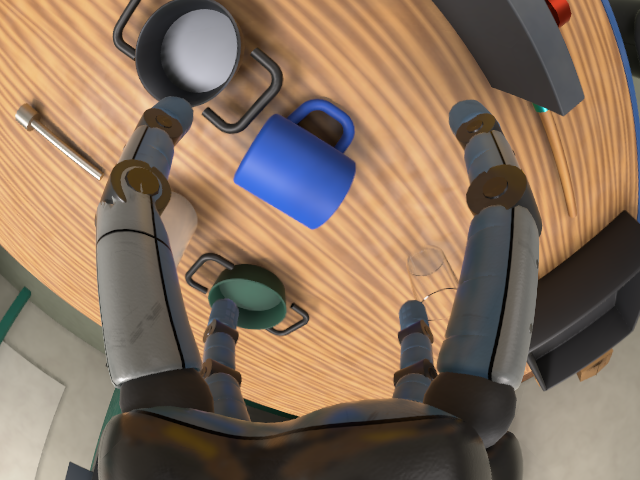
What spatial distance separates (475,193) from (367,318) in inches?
15.89

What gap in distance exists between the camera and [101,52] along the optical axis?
0.623 feet

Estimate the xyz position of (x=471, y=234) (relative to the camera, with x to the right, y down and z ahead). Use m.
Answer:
(0.036, -0.001, 0.061)

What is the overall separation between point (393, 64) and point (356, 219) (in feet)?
0.574

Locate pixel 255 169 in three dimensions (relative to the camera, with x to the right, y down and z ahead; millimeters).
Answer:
(-50, -54, 210)

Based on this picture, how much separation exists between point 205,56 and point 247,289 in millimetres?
303

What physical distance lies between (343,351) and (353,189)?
33.7cm

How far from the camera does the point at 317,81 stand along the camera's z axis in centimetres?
23.1

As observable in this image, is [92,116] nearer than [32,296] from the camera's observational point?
Yes

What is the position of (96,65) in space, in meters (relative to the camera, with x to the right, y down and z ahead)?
(-0.243, -0.190, 0.198)

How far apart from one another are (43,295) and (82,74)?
9.875 feet

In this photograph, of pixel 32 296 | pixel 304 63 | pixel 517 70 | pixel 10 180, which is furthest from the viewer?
pixel 32 296

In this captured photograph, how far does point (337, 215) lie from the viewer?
322 mm

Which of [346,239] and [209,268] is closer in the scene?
[346,239]

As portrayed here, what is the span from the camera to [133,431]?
0.028m

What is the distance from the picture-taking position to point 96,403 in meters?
1.962

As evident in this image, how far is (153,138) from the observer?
71mm

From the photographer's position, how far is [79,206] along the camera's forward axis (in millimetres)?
308

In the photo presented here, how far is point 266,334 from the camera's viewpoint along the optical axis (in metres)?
0.473

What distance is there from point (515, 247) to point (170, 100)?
0.392 ft

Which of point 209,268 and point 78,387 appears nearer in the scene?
point 209,268

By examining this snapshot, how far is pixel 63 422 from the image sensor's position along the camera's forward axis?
154.0 cm

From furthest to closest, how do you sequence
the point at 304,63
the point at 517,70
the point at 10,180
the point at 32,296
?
1. the point at 32,296
2. the point at 10,180
3. the point at 304,63
4. the point at 517,70
